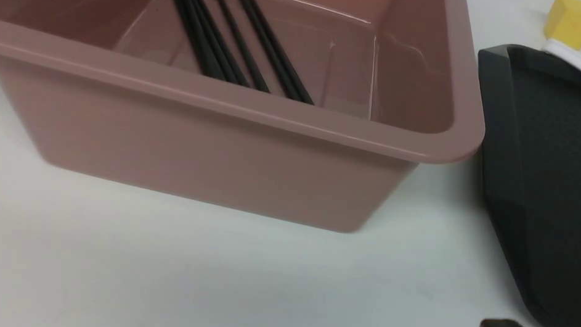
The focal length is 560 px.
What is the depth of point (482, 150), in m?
0.340
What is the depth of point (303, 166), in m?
0.240
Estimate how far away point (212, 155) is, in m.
0.242
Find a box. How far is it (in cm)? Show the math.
Location: (230, 147)
Opposite edges: (16, 112), (482, 112)
Apparent size = 482 - 16 = 466 px
Physical size ~ 19.8 cm
Distance from the camera = focal length * physical size / apparent size = 560 * 19.8 / 466 = 23.8 cm
